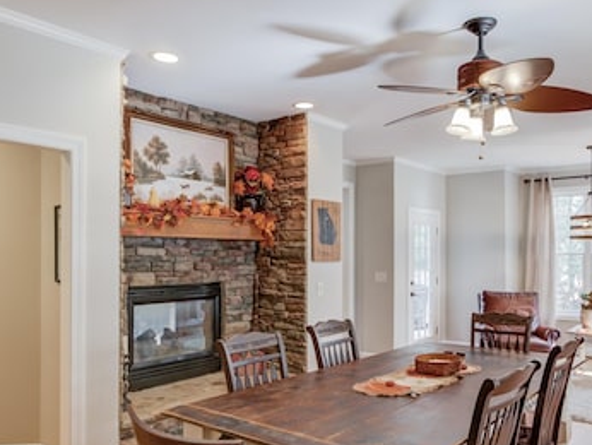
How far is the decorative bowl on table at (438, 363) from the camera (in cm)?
277.5
